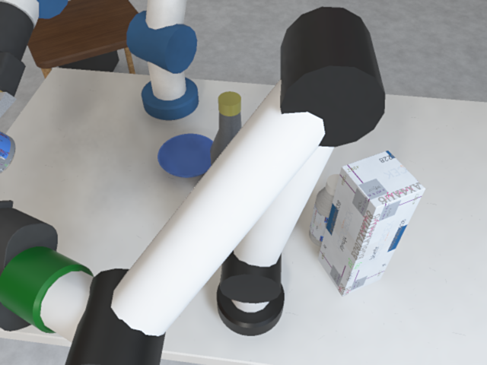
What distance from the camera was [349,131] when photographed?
31.1cm

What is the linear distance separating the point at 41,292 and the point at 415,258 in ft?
1.74

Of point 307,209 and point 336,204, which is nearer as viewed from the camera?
point 336,204

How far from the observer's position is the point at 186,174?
0.77m

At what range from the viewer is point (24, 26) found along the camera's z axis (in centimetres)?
62.4

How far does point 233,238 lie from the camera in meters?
0.33

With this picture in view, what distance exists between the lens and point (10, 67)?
58.0cm

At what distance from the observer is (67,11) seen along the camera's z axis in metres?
1.73

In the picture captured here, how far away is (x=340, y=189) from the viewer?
52.9 centimetres

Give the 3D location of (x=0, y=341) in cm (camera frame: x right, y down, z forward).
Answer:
(-74.1, 48.6, 131.8)

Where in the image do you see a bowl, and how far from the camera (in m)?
(186, 155), 0.807 m

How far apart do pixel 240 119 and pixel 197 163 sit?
0.24 m

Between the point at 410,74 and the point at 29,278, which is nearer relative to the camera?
the point at 29,278

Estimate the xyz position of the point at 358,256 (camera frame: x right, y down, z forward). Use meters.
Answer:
(0.144, 0.093, 0.543)

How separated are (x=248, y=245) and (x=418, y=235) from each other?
36.2 cm

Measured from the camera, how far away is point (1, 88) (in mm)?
570

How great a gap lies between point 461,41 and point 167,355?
254.1 centimetres

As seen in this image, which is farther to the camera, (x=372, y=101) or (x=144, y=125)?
(x=144, y=125)
